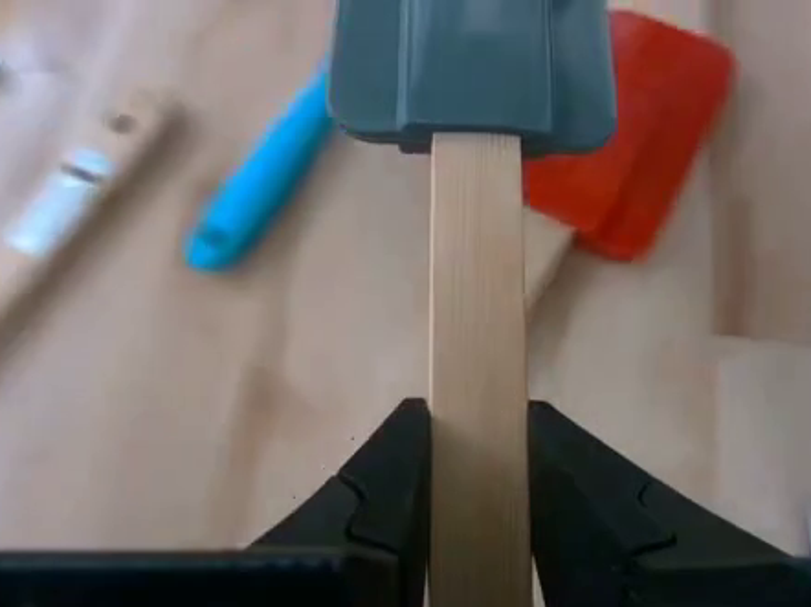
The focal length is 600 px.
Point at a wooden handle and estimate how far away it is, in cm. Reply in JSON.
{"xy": [479, 532], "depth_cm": 9.1}
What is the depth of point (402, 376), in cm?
16.8
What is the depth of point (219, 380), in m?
0.175
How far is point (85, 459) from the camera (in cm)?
17.0
